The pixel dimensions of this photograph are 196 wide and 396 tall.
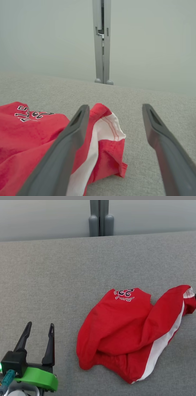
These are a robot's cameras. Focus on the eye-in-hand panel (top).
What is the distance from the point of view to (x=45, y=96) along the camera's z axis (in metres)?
0.373

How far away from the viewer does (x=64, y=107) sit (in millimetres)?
329

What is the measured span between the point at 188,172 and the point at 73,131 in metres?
0.063

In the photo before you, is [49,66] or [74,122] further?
[49,66]

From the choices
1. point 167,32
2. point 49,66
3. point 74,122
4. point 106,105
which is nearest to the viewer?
point 74,122

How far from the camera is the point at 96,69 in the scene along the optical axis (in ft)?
2.451

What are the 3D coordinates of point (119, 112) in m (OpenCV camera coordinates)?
(0.049, 0.033, 0.309)

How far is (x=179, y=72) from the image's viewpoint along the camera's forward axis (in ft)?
1.985

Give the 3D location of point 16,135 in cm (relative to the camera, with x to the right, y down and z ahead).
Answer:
(-11.7, 5.4, 20.2)

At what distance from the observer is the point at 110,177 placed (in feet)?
0.639

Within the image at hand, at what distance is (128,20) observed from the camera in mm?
565

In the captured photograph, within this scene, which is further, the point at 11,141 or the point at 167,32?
the point at 167,32

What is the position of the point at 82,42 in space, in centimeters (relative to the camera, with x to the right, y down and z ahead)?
(-7.6, -28.1, 69.1)

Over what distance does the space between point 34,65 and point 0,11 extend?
1.068 feet

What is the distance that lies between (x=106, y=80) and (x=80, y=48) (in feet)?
0.714

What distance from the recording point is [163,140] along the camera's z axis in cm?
7.2

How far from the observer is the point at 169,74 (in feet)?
2.049

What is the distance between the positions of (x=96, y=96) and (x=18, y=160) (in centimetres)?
24.4

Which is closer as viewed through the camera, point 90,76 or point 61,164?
point 61,164

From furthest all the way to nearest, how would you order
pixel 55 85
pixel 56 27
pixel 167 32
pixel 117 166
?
pixel 56 27
pixel 167 32
pixel 55 85
pixel 117 166

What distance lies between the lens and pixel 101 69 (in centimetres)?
73.7

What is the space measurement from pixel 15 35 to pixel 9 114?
0.764m

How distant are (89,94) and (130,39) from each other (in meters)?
0.379
